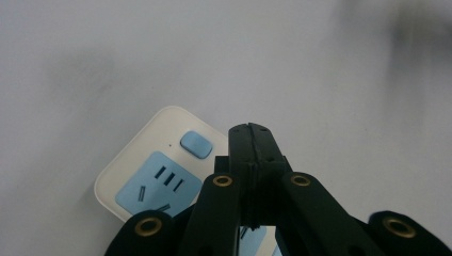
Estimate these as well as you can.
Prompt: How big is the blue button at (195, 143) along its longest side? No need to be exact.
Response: around 19 millimetres

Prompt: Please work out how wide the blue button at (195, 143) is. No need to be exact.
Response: I'd say 12 millimetres.

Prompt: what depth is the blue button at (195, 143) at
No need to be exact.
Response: It's roughly 141 millimetres from the lens.

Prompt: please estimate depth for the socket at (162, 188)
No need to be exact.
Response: 128 millimetres or so.

